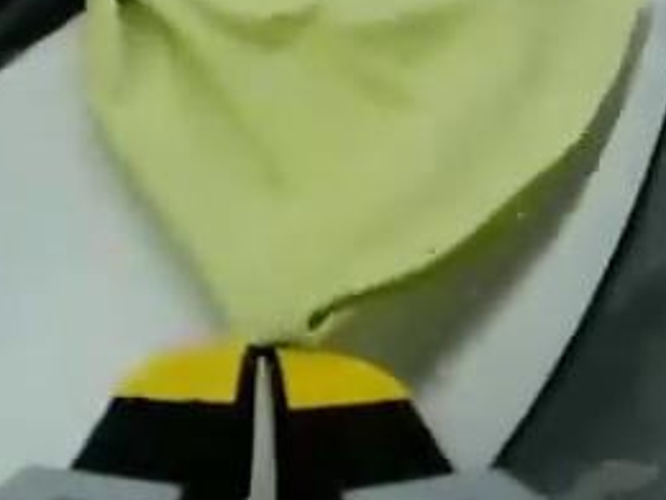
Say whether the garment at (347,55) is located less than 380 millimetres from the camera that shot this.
yes
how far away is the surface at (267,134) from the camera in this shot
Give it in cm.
about 20.0 centimetres
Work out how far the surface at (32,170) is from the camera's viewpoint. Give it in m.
about 0.187 metres
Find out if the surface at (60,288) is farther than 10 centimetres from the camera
yes
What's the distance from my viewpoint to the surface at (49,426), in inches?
about 5.6 inches
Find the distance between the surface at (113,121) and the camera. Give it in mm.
about 195 millimetres
